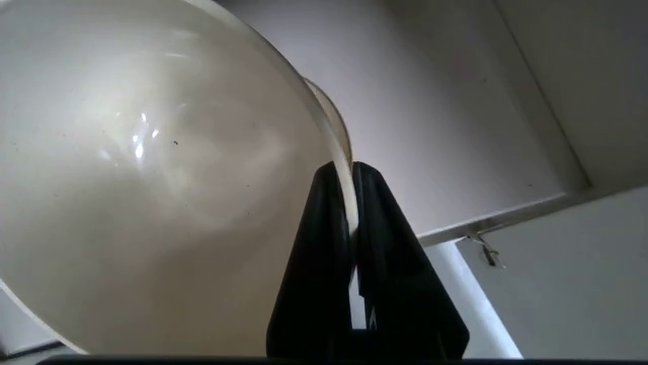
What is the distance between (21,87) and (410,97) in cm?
19.5

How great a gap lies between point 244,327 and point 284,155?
0.078 metres

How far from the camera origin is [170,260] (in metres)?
0.166

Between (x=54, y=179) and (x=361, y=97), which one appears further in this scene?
(x=361, y=97)

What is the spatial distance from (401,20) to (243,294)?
202 mm

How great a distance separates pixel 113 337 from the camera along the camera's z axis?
0.469 feet

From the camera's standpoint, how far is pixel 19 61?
124 millimetres

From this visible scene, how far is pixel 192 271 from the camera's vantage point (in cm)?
16.4

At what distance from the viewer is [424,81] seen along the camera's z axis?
214 millimetres

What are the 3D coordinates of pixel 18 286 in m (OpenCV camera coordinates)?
(-0.125, 0.043, 0.135)

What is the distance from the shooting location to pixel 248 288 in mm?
154

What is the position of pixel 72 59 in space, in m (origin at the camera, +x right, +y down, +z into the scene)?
(-0.100, -0.049, 0.132)

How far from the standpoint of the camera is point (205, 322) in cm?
15.0

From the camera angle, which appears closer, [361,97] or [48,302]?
[48,302]

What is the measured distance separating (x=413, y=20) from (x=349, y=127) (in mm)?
88

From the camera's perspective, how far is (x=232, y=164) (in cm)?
16.7

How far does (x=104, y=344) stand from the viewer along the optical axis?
0.140 metres

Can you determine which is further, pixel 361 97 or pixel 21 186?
pixel 361 97

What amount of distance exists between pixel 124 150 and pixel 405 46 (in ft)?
0.597

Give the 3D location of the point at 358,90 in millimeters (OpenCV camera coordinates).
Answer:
(24, -61, 222)

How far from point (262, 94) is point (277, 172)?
0.036 metres
